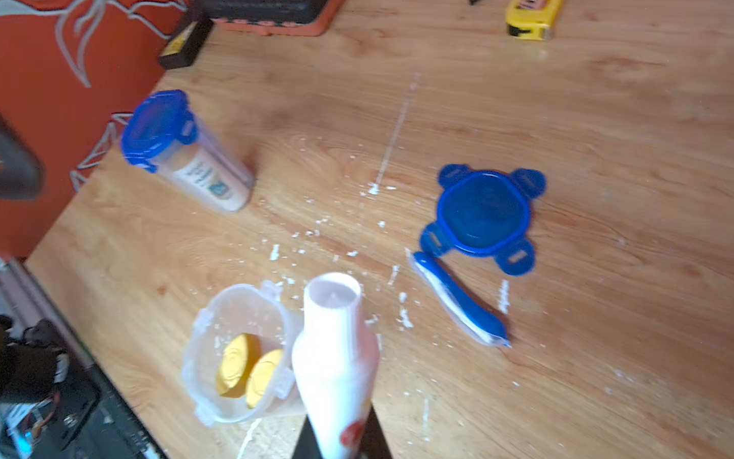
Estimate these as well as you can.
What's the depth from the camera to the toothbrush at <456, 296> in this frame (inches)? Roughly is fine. About 12 inches.
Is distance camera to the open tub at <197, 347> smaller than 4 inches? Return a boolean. false
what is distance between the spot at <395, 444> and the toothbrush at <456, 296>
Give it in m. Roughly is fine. About 0.13 meters, straight-line.
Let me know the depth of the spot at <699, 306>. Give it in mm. About 273 millimeters.
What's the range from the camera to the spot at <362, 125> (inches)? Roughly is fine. About 18 inches.
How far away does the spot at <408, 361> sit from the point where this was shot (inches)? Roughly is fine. The spot at <408, 361> sits about 12 inches away.
